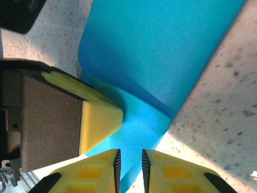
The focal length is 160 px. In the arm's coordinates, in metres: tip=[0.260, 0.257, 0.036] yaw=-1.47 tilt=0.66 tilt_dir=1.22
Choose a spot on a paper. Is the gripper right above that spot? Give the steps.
Paper: pixel (160, 52)
Where the gripper would land: (152, 140)
Error right in the picture ≈ 0.005 m
Error up in the picture ≈ 0.061 m
Picture right, in the arm's axes = (cos(yaw), sin(yaw)) = (cos(-1.47), sin(-1.47)) = (0.101, -0.995)
Picture up, in the arm's axes = (-sin(yaw), cos(yaw)) = (0.995, 0.101)
Move = error right * picture right + error up * picture up = 0.005 * (0.101, -0.995) + 0.061 * (0.995, 0.101) = (0.061, 0.001) m
New position = tip + move = (0.260, 0.257) + (0.061, 0.001) = (0.321, 0.258) m
Length of the move = sqrt(0.061^2 + 0.001^2) = 0.061 m
Lined up (within 0.02 m)? 0.061 >= 0.02, so no
